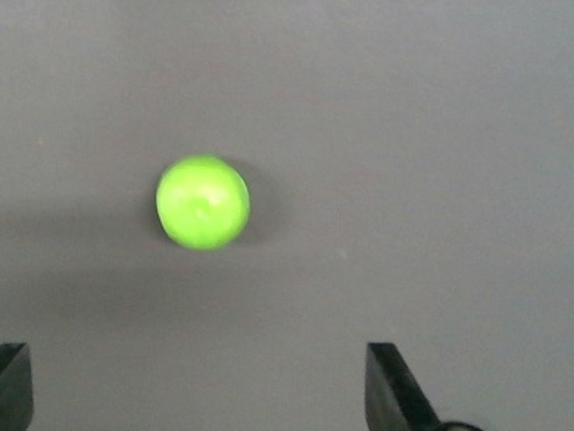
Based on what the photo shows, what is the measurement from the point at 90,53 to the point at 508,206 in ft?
1.285

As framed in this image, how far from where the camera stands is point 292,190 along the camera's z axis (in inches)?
20.16

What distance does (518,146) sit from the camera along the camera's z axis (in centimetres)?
51.4

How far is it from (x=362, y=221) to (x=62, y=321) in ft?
0.972

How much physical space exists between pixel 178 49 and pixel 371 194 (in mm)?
212

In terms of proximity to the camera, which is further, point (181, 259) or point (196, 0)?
point (181, 259)

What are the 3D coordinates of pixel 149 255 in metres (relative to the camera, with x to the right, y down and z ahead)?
(-0.127, 0.036, 0.520)

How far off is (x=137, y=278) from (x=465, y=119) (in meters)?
0.326

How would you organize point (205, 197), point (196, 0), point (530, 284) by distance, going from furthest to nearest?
point (530, 284) → point (196, 0) → point (205, 197)

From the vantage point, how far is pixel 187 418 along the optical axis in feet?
1.854

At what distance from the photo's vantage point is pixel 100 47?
0.469m

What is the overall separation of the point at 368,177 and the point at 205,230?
0.159 metres

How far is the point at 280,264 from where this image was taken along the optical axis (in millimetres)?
529

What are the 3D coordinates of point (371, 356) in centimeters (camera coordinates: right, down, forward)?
(2.1, 3.5, 15.0)

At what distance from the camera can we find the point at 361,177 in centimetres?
51.3

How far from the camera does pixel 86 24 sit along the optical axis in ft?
1.517

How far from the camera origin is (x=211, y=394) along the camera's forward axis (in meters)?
0.560

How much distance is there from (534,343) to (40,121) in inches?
19.50

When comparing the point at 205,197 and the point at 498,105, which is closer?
the point at 205,197

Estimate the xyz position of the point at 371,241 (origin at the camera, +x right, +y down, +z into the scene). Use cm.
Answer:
(7.5, 2.3, 52.9)

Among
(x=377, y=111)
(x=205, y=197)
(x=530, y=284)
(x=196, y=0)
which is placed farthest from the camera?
(x=530, y=284)

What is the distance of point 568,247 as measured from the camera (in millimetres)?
541

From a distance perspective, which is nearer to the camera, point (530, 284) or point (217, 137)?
point (217, 137)
